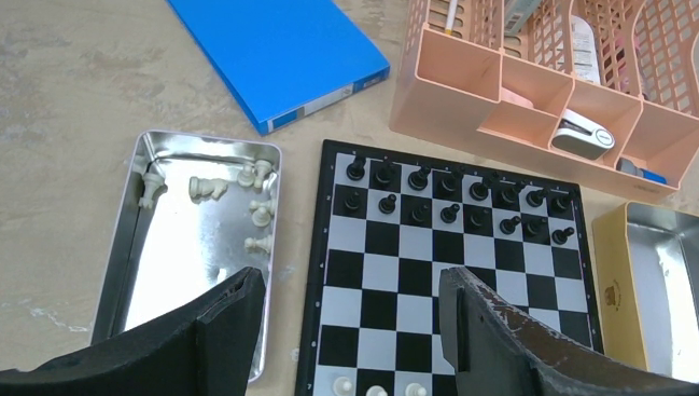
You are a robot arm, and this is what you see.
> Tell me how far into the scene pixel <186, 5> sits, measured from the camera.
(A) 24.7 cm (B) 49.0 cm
B
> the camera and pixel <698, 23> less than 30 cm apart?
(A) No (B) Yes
A
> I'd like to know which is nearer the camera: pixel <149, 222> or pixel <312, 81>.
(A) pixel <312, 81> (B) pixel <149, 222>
B
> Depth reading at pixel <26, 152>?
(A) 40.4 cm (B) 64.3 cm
A
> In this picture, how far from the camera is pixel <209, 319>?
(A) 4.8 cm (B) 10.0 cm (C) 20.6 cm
B
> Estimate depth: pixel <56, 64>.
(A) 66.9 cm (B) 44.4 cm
B
